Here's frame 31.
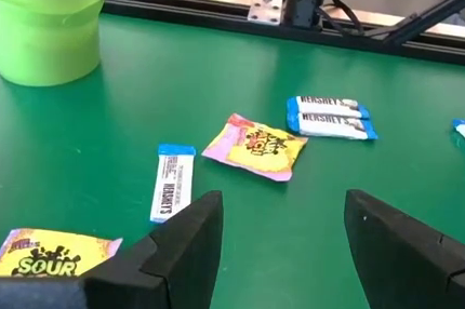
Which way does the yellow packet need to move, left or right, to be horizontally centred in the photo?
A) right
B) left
A
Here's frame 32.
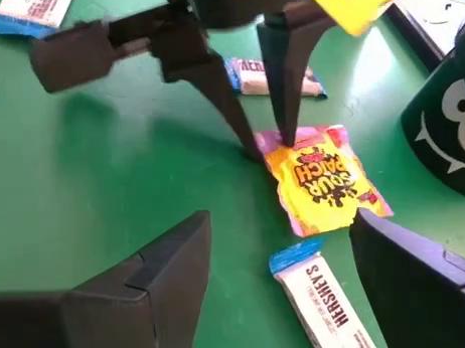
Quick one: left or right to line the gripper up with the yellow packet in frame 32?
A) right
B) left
A
